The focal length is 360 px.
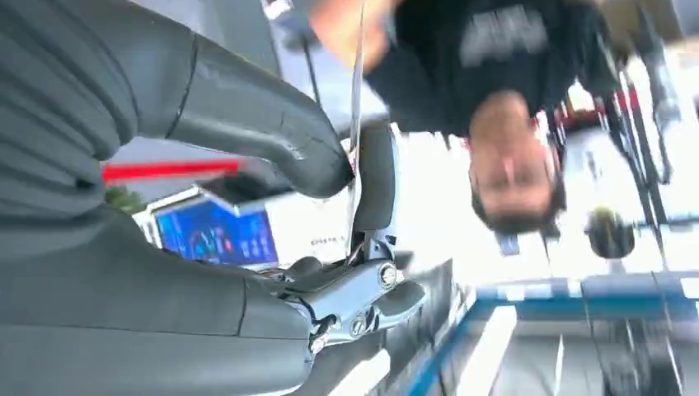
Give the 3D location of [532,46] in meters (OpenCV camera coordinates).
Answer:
(0.396, -0.335, 0.770)

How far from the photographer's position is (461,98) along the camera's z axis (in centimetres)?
79.5

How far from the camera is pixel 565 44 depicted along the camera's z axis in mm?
774

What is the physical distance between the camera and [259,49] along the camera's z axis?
1.345 m

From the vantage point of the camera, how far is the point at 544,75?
79.1 centimetres

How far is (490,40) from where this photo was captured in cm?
76.5

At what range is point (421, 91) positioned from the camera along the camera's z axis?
0.769 metres

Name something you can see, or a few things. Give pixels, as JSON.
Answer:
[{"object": "thin card", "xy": [358, 124]}]

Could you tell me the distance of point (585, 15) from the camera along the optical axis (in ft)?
2.459

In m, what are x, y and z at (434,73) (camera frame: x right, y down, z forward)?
(0.188, -0.281, 0.789)

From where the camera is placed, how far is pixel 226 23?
4.122ft
